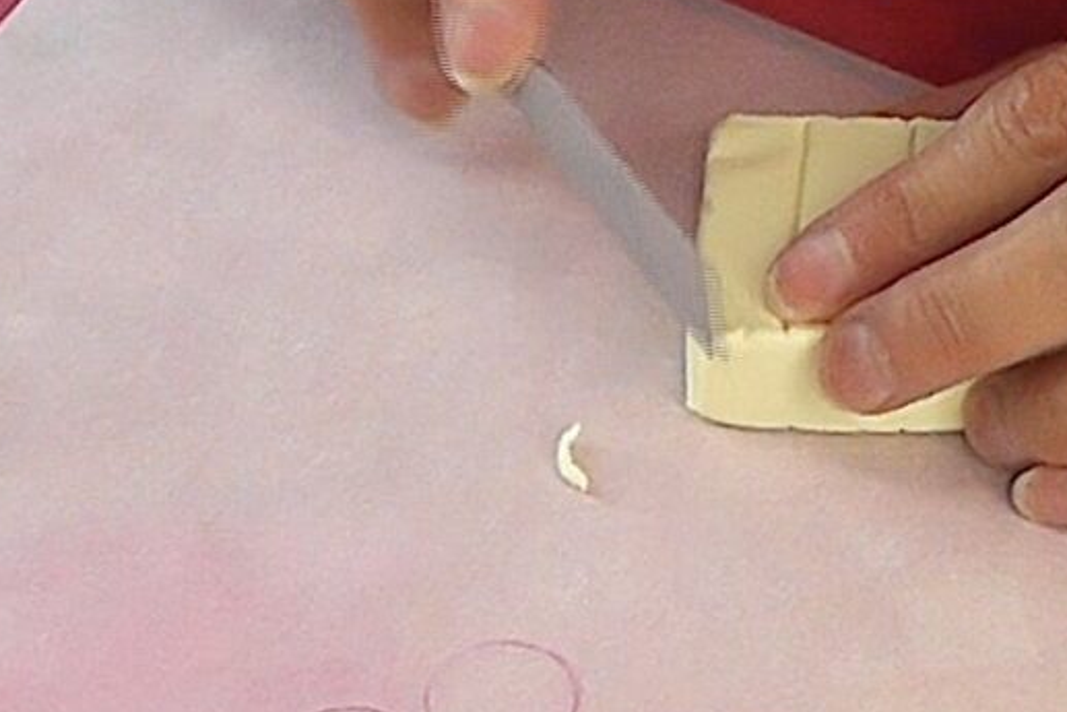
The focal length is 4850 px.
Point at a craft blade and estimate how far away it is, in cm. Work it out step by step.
Location: (618, 201)
Edges: (527, 69), (715, 347)
Size in the image = sqrt((715 - 527)**2 + (347 - 69)**2) = 336 px
Physical size ~ 4.5 cm
Depth = focal length * physical size / size in the image = 4850 * 4.5 / 336 = 65.0 cm
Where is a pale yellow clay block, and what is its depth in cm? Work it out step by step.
Location: (748, 244)
Edges: (781, 430), (793, 118)
Size in the image = sqrt((793 - 781)**2 + (430 - 118)**2) = 312 px
Physical size ~ 4.1 cm
Depth = focal length * physical size / size in the image = 4850 * 4.1 / 312 = 63.7 cm
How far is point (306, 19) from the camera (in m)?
0.69
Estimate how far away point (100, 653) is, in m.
0.61
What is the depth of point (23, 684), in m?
0.60
